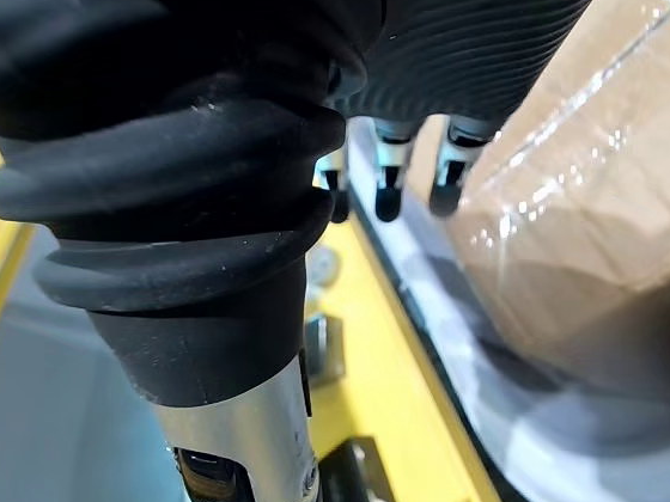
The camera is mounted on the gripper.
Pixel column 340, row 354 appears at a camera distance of 0.602 metres.
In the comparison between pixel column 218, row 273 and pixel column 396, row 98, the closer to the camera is pixel column 218, row 273.
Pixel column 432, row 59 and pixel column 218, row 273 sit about 0.066 metres from each other.
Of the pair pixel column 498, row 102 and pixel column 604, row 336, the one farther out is pixel column 604, row 336.
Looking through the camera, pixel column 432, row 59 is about 0.082 metres away.
